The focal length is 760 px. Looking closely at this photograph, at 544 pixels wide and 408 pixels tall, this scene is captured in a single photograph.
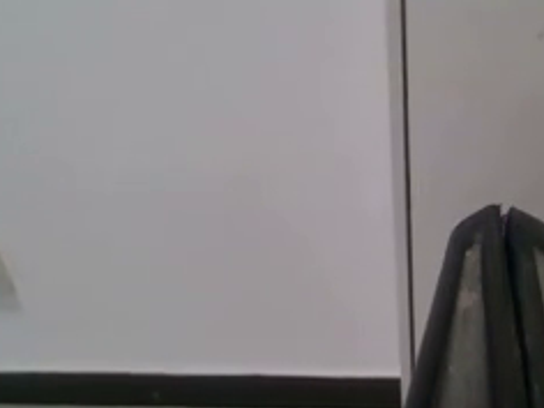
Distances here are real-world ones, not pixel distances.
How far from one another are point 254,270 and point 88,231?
180mm

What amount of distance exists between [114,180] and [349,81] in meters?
0.274

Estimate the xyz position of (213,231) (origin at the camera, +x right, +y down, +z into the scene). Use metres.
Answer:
(-0.059, 0.031, 0.847)

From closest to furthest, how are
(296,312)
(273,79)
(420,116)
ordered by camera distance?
(420,116), (273,79), (296,312)

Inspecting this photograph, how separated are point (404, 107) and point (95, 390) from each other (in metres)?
0.730

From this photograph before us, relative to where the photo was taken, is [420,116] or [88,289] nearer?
[420,116]

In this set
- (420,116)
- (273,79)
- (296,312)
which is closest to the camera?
(420,116)

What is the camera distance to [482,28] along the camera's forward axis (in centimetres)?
39.8

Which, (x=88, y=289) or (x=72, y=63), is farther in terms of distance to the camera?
(x=88, y=289)

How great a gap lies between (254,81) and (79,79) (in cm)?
16.4

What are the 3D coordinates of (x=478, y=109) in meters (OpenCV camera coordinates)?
(0.118, -0.055, 0.426)

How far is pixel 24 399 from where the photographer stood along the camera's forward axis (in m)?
1.065

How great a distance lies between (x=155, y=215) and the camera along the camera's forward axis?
0.848 metres

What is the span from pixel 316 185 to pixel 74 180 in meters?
0.249

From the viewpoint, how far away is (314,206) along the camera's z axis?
2.633ft

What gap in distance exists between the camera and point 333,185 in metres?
0.782

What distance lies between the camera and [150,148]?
31.42 inches

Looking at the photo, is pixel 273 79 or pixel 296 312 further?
pixel 296 312

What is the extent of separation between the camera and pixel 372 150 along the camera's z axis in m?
0.741

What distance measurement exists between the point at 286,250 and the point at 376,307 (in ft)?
0.424

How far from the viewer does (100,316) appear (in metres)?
0.957

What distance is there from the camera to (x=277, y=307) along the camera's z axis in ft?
2.957

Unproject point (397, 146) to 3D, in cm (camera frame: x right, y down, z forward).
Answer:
(7.4, -3.4, 44.4)
